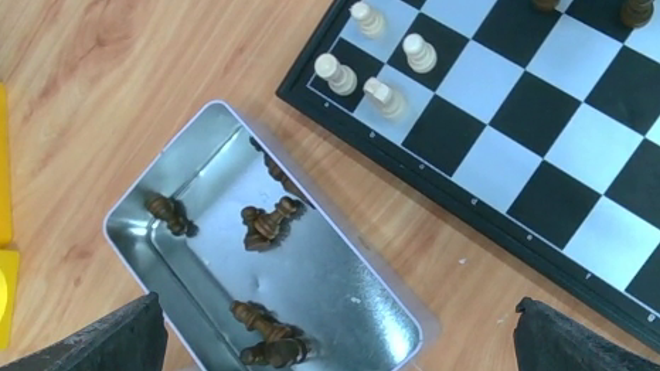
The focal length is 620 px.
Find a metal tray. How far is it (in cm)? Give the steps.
Location: (336, 268)
Edge pixels: (183, 340), (332, 216)
Span in the image = sqrt((332 - 183)^2 + (340 - 216)^2) = 194 px
Real span: about 11.7 cm
Distance = focal length * real span / span in the image = 620 * 11.7 / 194 = 37.4 cm
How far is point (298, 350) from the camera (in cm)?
36.6
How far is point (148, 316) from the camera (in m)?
0.14
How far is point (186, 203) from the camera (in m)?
0.42
